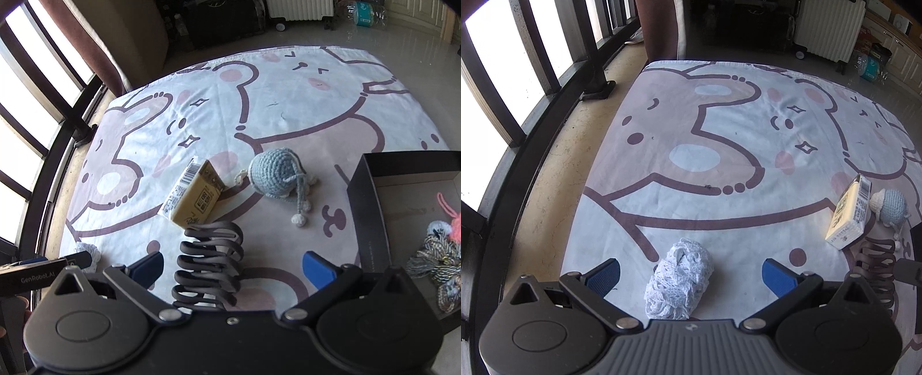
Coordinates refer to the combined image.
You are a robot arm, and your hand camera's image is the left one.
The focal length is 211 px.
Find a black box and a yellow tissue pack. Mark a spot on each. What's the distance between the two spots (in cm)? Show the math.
Black box: at (365, 231), depth: about 17.0 cm
Yellow tissue pack: at (195, 199), depth: about 22.7 cm
Offset in the image plane: about 17.1 cm
Depth offset = 22.7 - 17.0 = 5.7 cm
Distance = sqrt(offset in the image plane^2 + depth offset^2) = sqrt(17.1^2 + 5.7^2) = 18.0 cm
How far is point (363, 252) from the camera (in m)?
0.18
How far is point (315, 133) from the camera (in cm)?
27.6
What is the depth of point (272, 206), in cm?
24.2
